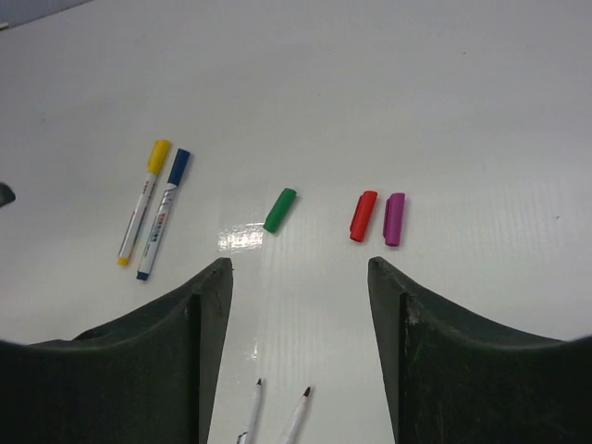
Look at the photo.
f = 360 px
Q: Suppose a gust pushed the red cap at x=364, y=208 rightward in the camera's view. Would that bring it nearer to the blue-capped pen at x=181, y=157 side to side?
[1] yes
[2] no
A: 2
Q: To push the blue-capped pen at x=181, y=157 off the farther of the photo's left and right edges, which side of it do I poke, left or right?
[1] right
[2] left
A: 2
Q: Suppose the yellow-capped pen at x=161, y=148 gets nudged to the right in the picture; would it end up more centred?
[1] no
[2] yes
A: 2
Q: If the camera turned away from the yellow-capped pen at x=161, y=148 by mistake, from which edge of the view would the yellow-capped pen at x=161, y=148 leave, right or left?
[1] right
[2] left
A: 2
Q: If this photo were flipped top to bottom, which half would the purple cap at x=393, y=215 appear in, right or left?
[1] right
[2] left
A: 1
